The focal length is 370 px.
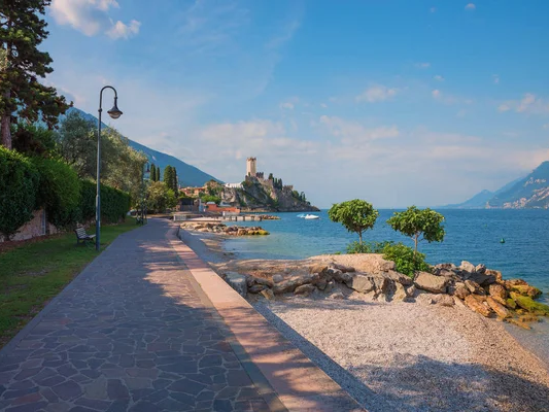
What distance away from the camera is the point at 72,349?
5090mm

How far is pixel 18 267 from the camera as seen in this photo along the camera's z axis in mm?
11833

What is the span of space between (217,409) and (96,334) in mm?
3023

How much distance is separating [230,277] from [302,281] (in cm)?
262

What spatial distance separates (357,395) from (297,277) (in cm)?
764

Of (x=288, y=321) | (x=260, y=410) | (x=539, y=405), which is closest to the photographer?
(x=260, y=410)

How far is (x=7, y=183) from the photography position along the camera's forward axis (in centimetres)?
1530

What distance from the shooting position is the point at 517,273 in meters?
23.4

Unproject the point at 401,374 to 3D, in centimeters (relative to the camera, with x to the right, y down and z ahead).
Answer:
(233, 310, 682)

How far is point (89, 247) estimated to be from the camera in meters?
16.9

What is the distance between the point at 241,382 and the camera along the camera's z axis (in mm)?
4230

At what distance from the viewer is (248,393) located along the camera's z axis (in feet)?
13.0

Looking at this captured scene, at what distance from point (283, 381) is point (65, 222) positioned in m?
23.8

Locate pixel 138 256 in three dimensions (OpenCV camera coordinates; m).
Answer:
(-5.40, 2.03, 14.63)

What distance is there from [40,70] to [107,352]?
80.5 ft

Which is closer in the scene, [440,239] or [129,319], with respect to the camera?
[129,319]

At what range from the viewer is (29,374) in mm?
4307

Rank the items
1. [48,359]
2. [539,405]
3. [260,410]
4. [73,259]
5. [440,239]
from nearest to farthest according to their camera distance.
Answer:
[260,410], [48,359], [539,405], [73,259], [440,239]

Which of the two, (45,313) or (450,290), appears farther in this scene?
(450,290)

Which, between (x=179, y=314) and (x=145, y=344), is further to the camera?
(x=179, y=314)

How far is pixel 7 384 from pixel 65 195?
1902 cm

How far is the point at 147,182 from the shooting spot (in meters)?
66.7

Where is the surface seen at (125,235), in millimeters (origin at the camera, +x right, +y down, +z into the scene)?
(-10371, 2044, 25555)
